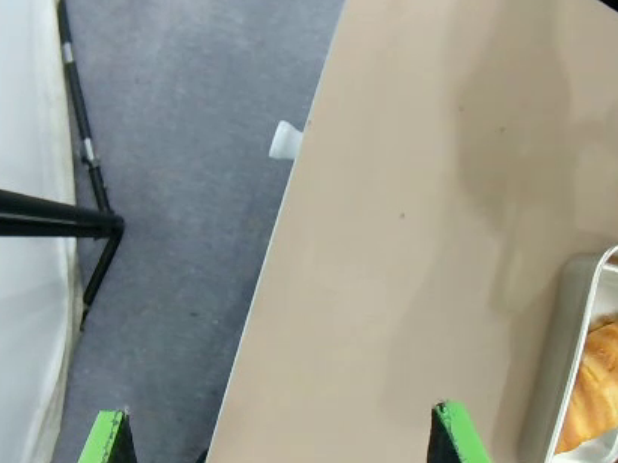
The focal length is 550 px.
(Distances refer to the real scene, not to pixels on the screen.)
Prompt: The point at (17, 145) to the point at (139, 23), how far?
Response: roughly 418 mm

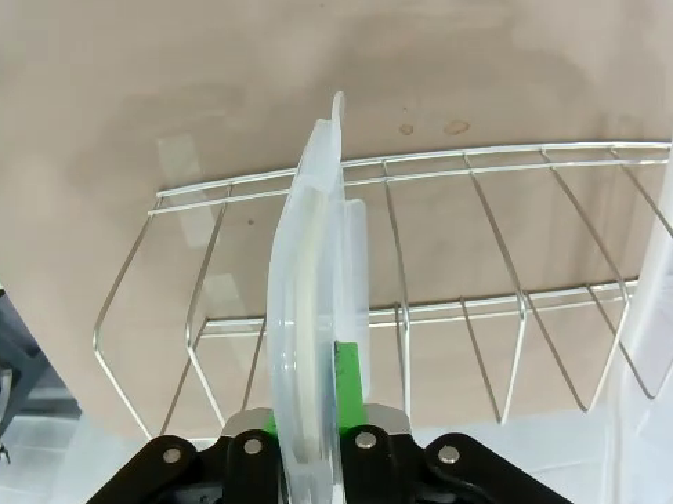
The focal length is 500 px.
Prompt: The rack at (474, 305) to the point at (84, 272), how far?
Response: roughly 226 mm

